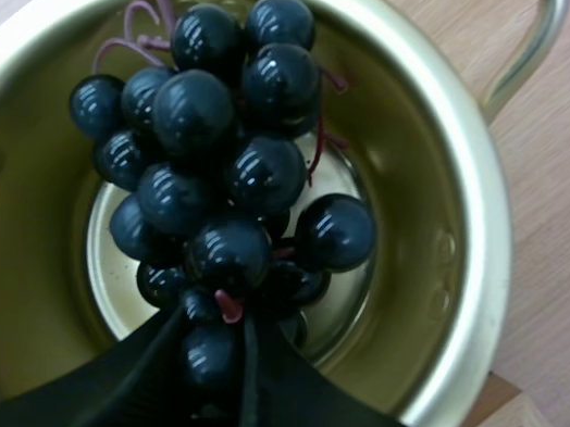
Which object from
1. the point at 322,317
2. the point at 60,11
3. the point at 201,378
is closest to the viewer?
the point at 201,378

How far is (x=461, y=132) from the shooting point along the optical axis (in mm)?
104

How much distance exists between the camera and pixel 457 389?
0.314 ft

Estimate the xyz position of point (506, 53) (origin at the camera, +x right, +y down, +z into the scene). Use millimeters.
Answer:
(95, -68, 182)

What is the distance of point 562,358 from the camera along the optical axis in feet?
0.550

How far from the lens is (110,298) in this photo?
6.64 inches

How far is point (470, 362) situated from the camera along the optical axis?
0.096 m

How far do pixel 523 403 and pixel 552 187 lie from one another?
0.086 metres

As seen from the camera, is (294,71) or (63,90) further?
(63,90)

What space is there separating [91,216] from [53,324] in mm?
46

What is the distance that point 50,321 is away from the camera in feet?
0.479

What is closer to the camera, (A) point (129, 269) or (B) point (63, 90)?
(B) point (63, 90)

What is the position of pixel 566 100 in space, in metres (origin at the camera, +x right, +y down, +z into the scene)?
(0.117, -0.047, 0.179)

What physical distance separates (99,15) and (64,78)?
2.4cm

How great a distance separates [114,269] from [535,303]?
0.169 metres

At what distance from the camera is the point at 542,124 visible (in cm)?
17.8

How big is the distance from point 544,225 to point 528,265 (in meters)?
0.018

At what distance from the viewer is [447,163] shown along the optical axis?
106 mm

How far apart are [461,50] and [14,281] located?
7.75 inches

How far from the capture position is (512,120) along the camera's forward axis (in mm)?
179

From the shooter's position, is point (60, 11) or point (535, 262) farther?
point (535, 262)

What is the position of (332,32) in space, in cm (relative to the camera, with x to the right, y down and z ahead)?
(1.3, -5.1, 11.8)

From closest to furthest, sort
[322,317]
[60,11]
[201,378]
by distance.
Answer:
[201,378]
[60,11]
[322,317]
